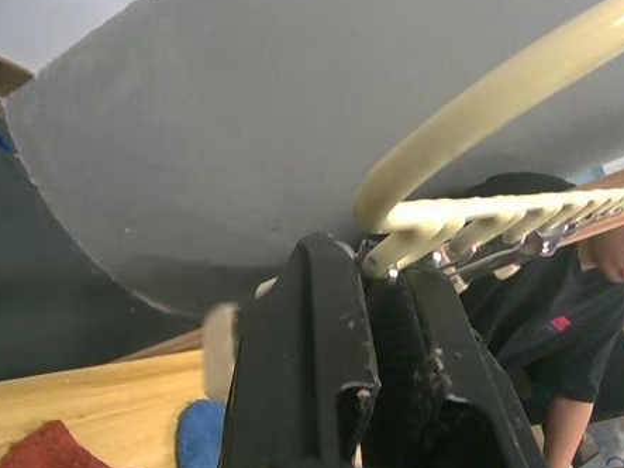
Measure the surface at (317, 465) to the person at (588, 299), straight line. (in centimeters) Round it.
That's roughly 102 cm.
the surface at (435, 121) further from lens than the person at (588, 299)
No.
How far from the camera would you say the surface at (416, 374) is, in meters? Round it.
I'd estimate 0.07 m.
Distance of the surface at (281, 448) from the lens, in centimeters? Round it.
Estimated at 6 cm.
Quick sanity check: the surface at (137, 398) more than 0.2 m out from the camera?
Yes.
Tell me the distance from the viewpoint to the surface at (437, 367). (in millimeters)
Depth: 65 mm.
